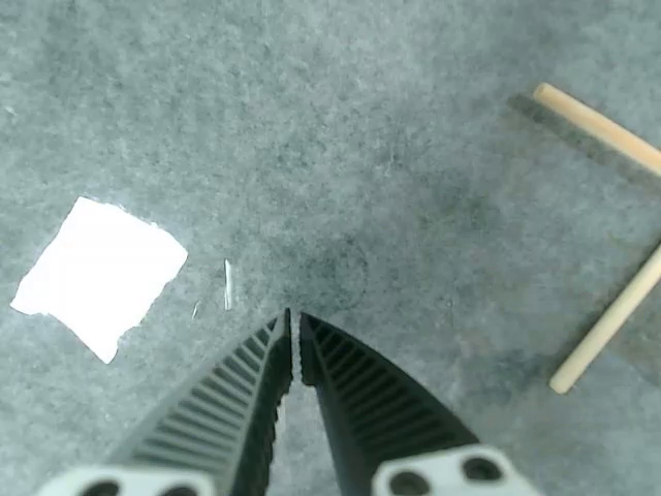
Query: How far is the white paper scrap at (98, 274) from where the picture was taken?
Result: Approximately 13.5 cm
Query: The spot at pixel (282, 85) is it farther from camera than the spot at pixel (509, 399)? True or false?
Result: False
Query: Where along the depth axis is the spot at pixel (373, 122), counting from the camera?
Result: Approximately 13.4 cm
